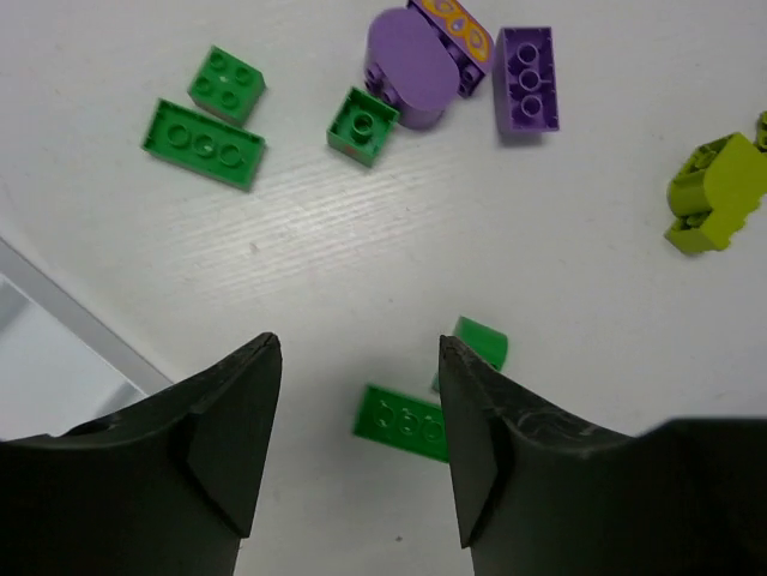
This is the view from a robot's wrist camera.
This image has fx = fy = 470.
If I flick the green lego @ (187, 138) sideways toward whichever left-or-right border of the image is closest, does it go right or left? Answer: left
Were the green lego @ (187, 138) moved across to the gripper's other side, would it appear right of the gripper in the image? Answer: yes
